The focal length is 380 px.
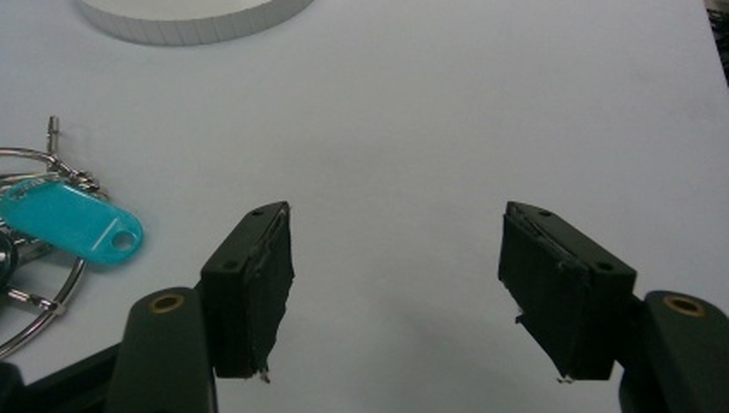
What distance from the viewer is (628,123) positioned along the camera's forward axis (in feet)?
0.635

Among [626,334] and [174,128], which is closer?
[626,334]

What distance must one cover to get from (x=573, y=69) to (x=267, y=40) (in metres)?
0.181

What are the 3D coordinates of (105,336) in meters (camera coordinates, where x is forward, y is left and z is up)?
(0.131, 0.091, -0.046)

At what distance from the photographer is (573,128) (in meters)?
0.190

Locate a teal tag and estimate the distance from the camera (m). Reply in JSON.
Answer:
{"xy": [73, 222], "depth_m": 0.138}

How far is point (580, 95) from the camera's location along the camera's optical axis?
0.670ft

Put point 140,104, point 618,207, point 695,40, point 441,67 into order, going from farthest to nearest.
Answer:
point 695,40 > point 441,67 > point 140,104 > point 618,207

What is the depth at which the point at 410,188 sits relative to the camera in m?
0.168

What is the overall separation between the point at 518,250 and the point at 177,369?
7.5cm

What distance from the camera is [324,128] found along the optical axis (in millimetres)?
186

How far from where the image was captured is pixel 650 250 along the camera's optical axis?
15.4 centimetres

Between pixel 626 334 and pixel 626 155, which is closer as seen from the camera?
pixel 626 334

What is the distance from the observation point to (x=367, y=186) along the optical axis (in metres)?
0.168

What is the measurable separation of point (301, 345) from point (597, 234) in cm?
12.9

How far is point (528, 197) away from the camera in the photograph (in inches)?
6.58

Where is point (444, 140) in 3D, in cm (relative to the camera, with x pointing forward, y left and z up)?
(18.4, -4.0, 3.2)

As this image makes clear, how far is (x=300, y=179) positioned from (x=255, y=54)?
0.314ft
